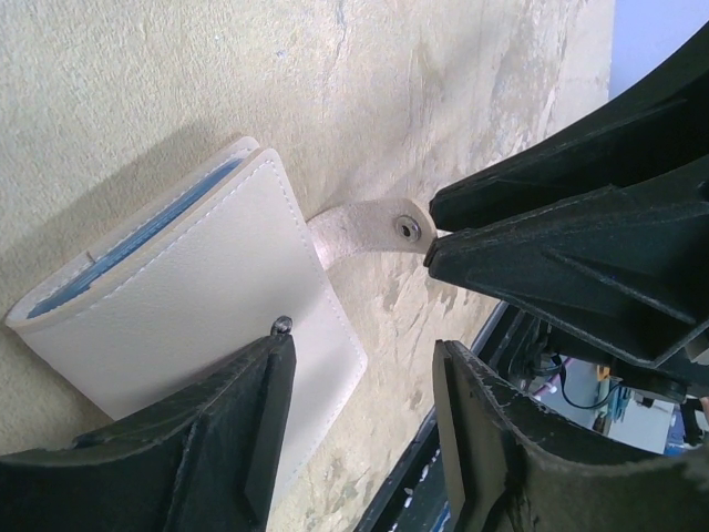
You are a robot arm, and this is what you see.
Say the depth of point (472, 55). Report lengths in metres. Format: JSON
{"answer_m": 0.253}

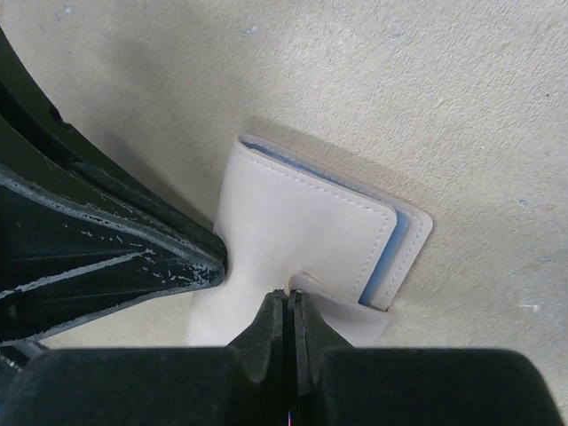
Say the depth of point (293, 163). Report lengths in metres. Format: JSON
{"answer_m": 0.154}

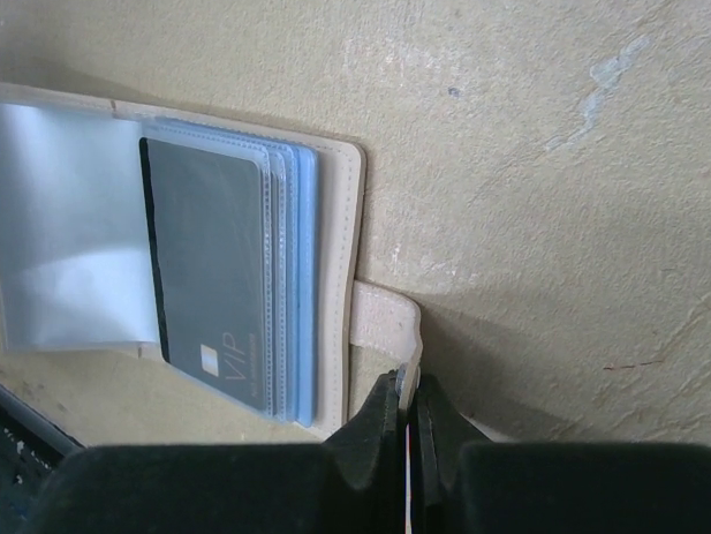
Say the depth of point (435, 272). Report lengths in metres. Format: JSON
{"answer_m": 0.140}

